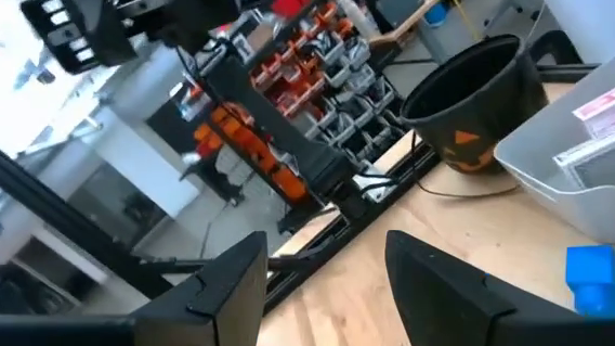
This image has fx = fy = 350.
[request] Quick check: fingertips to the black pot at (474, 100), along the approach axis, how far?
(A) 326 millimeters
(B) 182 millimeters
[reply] A
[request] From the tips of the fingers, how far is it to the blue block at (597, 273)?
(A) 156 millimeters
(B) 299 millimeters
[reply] B
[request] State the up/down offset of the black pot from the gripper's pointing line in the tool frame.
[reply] 5 millimeters up
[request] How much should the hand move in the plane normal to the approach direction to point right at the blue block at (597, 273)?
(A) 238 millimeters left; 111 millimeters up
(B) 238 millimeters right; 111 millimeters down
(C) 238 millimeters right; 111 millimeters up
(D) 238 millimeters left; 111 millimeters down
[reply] B
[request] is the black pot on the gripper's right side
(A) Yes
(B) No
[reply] A
